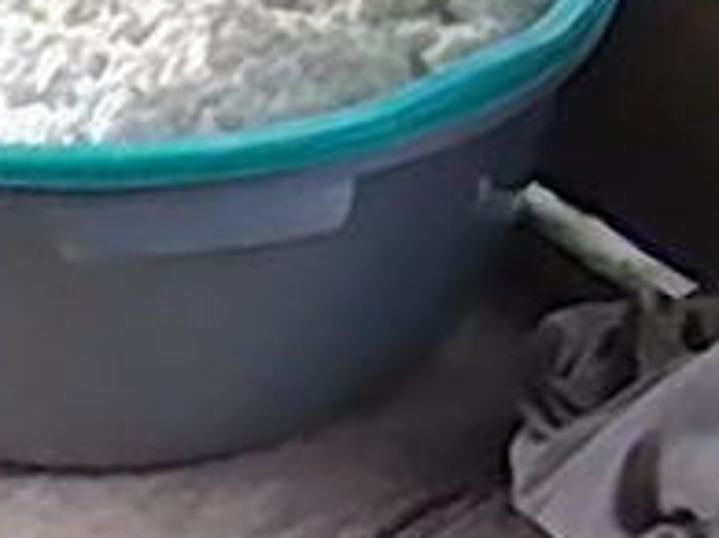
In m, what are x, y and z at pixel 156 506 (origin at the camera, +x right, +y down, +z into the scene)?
(-0.082, 0.097, 0.967)

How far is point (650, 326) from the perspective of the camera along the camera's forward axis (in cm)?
91.9

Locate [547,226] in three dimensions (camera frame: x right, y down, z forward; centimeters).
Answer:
(8.9, -2.0, 111.9)

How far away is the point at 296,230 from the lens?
86.0 centimetres

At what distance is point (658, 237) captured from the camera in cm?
108.4

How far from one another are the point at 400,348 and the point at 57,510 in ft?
0.543

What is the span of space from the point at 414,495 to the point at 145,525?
0.358 ft

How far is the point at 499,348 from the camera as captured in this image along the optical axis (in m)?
1.059

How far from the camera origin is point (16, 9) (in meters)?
0.921

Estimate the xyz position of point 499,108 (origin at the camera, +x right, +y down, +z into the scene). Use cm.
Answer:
(5.1, -5.8, 86.7)

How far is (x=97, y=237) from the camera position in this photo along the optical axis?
0.844 metres

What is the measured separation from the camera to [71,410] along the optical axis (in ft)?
3.122

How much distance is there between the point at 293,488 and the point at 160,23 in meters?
0.199

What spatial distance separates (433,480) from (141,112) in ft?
0.687

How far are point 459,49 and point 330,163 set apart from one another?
0.111m

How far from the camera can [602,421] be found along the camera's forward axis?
88.0 centimetres

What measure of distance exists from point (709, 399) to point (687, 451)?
0.022m

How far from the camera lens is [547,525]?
2.900ft
